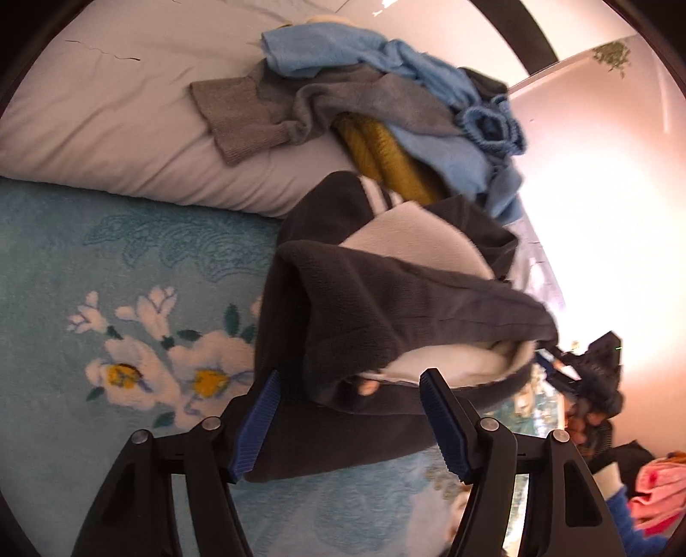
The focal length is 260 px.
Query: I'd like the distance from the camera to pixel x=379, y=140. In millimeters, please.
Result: Around 218 millimeters.
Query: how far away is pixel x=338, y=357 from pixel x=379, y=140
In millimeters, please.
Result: Around 212 millimeters.
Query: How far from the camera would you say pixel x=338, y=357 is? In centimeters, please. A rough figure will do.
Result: Around 10 centimeters.
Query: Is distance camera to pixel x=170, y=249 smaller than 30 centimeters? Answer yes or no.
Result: Yes.
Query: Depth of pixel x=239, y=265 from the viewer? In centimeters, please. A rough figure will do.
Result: Around 20 centimeters.
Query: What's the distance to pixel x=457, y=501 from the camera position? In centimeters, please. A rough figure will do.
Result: Around 23 centimeters.
